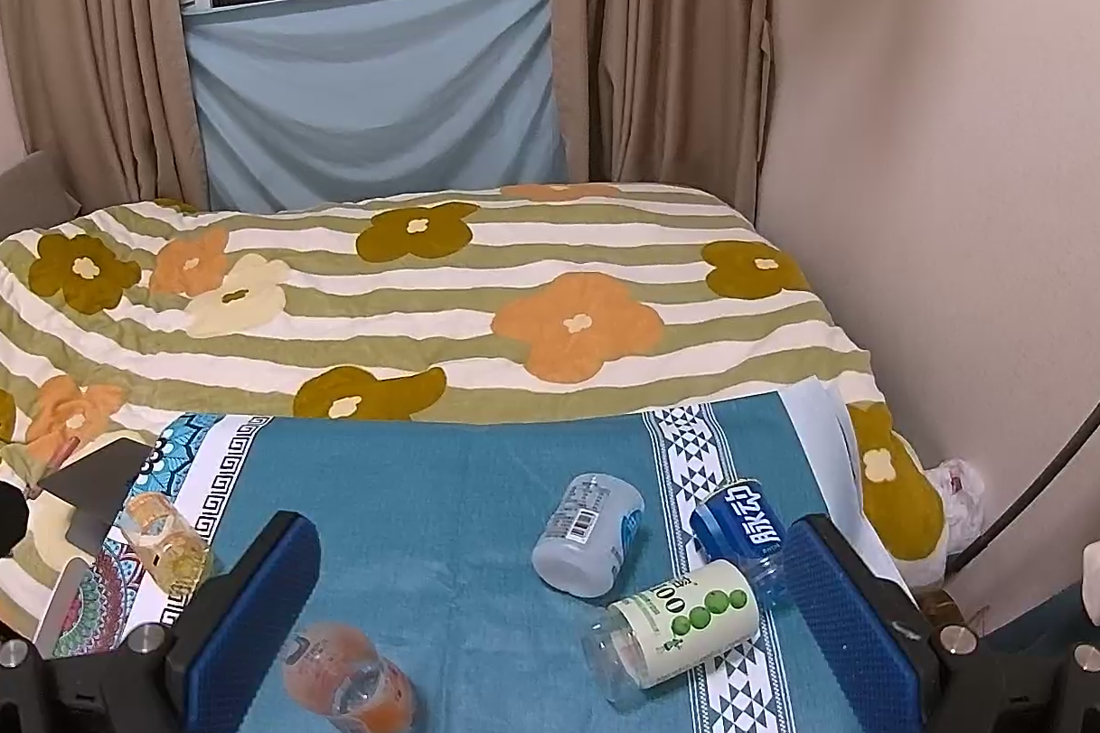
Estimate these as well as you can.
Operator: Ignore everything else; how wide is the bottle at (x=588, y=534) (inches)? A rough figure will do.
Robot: 2 inches.
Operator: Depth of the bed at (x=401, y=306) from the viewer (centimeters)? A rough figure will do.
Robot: 98 centimeters.
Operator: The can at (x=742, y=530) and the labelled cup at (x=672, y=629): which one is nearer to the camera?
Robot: The labelled cup.
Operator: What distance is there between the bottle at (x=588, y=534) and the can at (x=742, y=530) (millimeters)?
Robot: 106 millimeters.
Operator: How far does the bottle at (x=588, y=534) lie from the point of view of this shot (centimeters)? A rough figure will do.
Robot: 35 centimeters.
